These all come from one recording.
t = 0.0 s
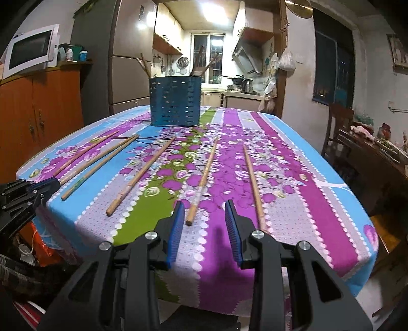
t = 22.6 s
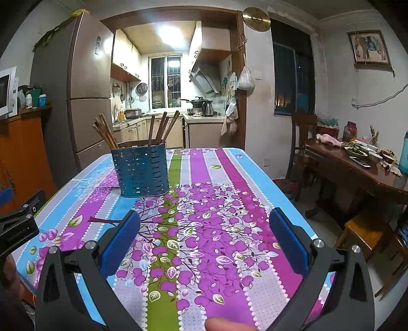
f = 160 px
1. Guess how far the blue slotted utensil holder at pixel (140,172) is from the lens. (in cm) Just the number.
37.2
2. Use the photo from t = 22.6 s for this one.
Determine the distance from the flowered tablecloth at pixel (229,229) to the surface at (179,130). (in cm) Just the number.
299.9
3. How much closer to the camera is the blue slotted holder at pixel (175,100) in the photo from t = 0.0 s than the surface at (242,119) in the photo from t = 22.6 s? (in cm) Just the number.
115.8
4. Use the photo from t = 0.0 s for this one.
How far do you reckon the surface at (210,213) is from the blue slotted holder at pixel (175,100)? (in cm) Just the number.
32.9
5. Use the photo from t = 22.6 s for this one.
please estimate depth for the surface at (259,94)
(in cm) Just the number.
143.8
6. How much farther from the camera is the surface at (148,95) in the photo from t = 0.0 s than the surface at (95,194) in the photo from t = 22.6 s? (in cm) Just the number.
87.1
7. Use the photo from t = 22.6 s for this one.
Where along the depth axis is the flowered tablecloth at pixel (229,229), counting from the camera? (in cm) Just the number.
29.6
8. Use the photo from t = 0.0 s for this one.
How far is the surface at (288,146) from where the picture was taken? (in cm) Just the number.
33.7
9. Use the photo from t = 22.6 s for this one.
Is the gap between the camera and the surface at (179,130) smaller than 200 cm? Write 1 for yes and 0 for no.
0
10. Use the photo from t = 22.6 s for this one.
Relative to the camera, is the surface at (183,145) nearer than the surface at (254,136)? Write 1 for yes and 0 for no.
0
